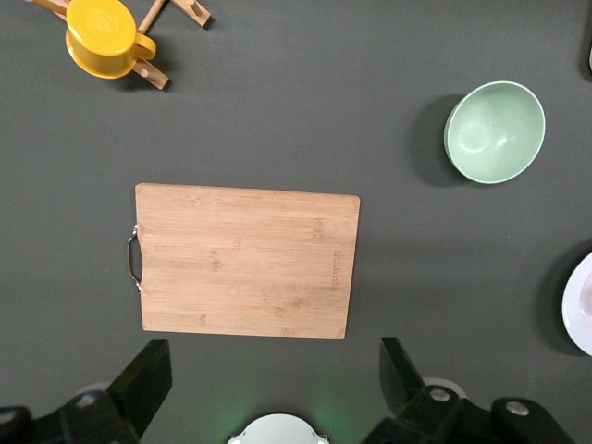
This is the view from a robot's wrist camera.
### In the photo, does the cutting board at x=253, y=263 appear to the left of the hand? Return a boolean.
true

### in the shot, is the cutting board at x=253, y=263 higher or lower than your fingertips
higher

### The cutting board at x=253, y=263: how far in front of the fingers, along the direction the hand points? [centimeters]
approximately 38.9 cm

